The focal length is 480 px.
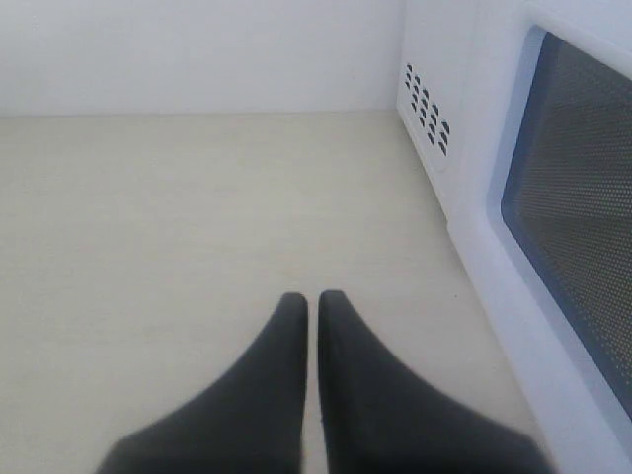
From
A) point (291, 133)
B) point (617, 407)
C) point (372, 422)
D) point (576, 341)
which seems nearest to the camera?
point (372, 422)

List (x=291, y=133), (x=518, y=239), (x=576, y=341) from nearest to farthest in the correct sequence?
(x=576, y=341)
(x=518, y=239)
(x=291, y=133)

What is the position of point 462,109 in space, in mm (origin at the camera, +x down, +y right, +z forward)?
(-82, 114, 376)

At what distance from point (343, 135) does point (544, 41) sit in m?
0.351

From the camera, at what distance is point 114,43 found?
596 mm

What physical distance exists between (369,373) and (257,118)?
59.1cm

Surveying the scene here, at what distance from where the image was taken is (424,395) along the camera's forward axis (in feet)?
0.233

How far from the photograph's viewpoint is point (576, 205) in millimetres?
235

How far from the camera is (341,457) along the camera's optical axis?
67mm

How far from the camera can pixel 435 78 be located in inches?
17.44

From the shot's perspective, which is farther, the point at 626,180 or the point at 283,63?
the point at 283,63

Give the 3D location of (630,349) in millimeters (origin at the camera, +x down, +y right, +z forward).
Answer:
(54, 128, 198)

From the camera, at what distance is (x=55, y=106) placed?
2.101 feet

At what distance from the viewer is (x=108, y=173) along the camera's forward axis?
526 millimetres

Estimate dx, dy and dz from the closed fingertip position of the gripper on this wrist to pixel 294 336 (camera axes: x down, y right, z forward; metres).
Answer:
(-0.009, -0.005, -0.028)

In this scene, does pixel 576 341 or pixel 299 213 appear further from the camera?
pixel 299 213

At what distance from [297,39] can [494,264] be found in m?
0.400

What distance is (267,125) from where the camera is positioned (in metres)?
0.625

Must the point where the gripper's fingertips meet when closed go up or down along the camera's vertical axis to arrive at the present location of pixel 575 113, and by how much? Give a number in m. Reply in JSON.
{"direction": "up", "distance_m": 0.080}

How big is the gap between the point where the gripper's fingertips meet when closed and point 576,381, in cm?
15.8

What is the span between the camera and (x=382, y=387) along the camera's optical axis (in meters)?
0.073

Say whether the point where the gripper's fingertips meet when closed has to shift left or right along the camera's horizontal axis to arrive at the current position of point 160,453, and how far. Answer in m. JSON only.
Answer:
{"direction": "left", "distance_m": 0.018}

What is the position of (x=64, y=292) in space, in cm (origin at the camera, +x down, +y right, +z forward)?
(5.9, -19.0, 37.5)

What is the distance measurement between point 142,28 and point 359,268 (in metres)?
0.407

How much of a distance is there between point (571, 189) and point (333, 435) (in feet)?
0.669

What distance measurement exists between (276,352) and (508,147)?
10.06 inches

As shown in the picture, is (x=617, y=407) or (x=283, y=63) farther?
(x=283, y=63)
